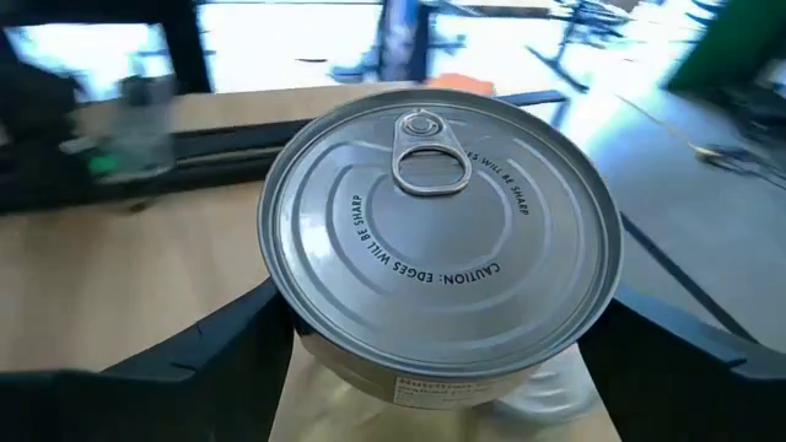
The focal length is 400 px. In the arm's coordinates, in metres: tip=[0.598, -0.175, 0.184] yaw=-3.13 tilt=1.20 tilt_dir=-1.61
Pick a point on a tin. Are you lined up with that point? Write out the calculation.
Tin: pixel (440, 246)
Where the gripper would land, going straight down: (437, 289)
Error right in the picture ≈ -0.005 m
Error up in the picture ≈ -0.008 m, after correcting for the viewing angle (in raw pixels, the point is above the landing spot)
Picture right, in the arm's axes = (cos(yaw), sin(yaw)) = (cos(-3.13), sin(-3.13)) = (-1.000, -0.012)
Picture up, in the arm's axes = (-sin(yaw), cos(yaw)) = (0.012, -1.000)
Move = error right × picture right + error up × picture up = -0.005 × (-1.000, -0.012) + (-0.008) × (0.012, -1.000) = (0.005, 0.008) m
Goal = tip + move = (0.598, -0.175) + (0.005, 0.008) = (0.603, -0.167) m
Distance to move = √(0.005² + 0.008²) = 0.009 m
Lined up (within 0.02 m)? 0.009 < 0.02, so yes
